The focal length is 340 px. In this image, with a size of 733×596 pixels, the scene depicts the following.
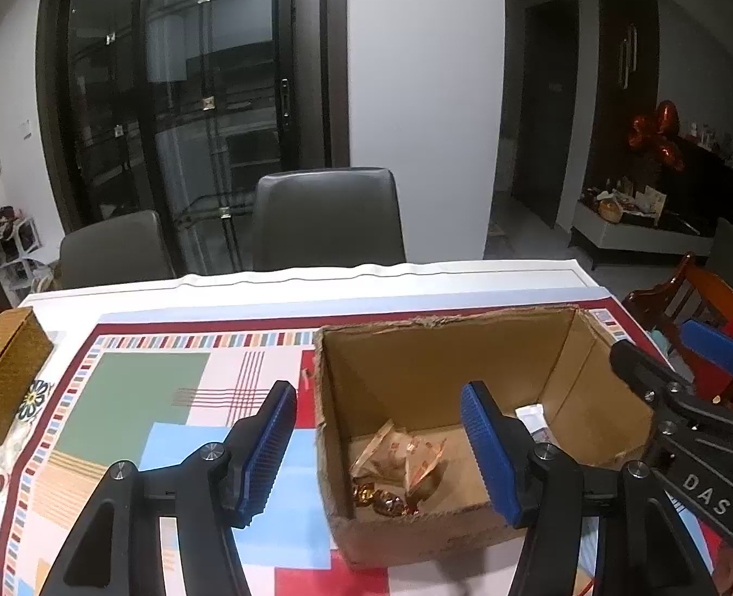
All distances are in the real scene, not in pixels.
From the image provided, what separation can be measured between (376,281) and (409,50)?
0.95 m

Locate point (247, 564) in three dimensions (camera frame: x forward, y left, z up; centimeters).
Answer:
(21.1, 10.8, -23.4)

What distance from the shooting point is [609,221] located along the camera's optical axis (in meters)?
1.76

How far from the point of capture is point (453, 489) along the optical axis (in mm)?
271

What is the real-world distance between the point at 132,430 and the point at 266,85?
1288mm

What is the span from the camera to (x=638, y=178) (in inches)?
73.17

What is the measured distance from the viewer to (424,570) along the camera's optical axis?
0.690 ft

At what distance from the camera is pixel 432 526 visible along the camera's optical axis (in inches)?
5.32

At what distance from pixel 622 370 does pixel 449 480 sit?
0.22 m

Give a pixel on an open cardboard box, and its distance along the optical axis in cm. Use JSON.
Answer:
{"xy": [437, 356], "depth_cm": 26.9}

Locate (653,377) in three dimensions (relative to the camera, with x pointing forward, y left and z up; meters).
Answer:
(0.098, -0.120, -0.033)

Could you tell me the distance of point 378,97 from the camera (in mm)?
1068

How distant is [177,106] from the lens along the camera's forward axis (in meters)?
1.11

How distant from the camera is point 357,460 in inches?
10.65

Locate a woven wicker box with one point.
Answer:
(0, 367)

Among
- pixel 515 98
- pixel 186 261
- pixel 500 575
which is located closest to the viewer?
pixel 500 575

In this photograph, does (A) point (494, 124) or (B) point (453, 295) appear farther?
(A) point (494, 124)

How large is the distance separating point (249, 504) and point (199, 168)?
1.56 metres

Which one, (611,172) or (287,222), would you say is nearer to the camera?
(287,222)
